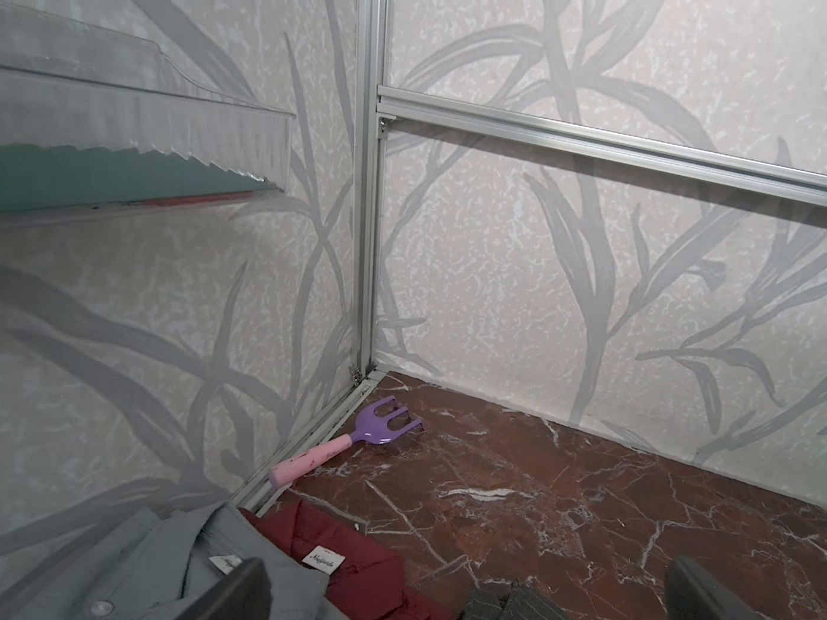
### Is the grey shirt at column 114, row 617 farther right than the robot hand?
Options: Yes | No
No

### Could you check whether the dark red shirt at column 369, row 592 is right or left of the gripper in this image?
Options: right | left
left

